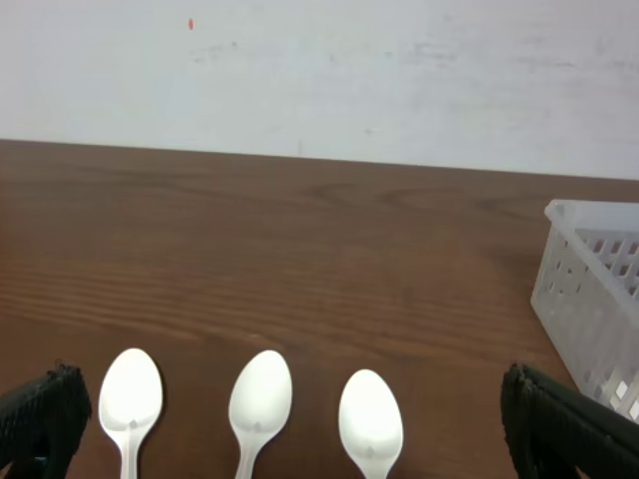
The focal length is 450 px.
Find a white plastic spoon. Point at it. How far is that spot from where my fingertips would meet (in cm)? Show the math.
Where the fingertips would meet: pixel (285, 390), depth ≈ 9.5 cm
White plastic spoon: pixel (370, 416), depth ≈ 26.6 cm
Forward = object depth - fingertip depth = 26.6 - 9.5 = 17.1 cm
Right of the fingertips ≈ 4.9 cm
Down from the fingertips ≈ 7.6 cm
Straight-line distance = √(forward² + right² + down²) = √(17.1² + 4.9² + 7.6²) = 19.3 cm
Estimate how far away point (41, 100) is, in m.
0.60
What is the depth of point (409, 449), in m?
0.26
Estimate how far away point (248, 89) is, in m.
0.56
